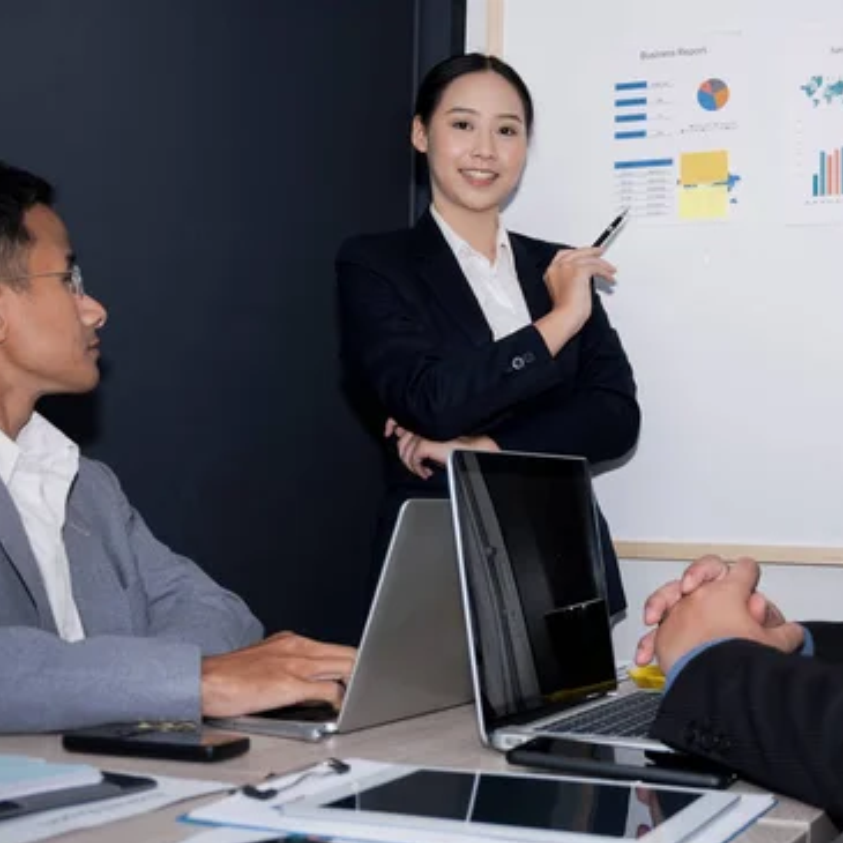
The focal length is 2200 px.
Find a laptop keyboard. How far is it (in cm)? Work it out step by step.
Pixel: (613, 717)
Endpoints: (541, 730), (657, 707)
Apparent span = √((657 - 541)² + (730 - 707)²) = 118 px
True span ≈ 9.8 cm
Distance from the camera = focal length · true span / apparent span = 2200 · 9.8 / 118 = 182.7 cm
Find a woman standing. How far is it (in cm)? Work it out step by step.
Pixel: (481, 308)
Endpoints: (439, 68), (615, 613)
Apparent span = √((615 - 439)² + (613 - 68)²) = 573 px
True span ≈ 72.1 cm
Distance from the camera = focal length · true span / apparent span = 2200 · 72.1 / 573 = 276.8 cm
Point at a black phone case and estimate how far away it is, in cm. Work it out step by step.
Pixel: (622, 770)
Endpoints: (506, 756), (733, 781)
Apparent span = √((733 - 506)² + (781 - 756)²) = 228 px
True span ≈ 16.7 cm
Distance from the camera = focal length · true span / apparent span = 2200 · 16.7 / 228 = 161.1 cm
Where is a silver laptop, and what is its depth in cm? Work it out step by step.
Pixel: (539, 603)
Endpoints: (500, 453), (573, 737)
Apparent span = √((573 - 500)² + (737 - 453)²) = 293 px
True span ≈ 25.0 cm
Distance from the camera = focal length · true span / apparent span = 2200 · 25.0 / 293 = 187.7 cm
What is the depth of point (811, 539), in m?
3.05
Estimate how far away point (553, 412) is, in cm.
276.4
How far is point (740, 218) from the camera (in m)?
3.11
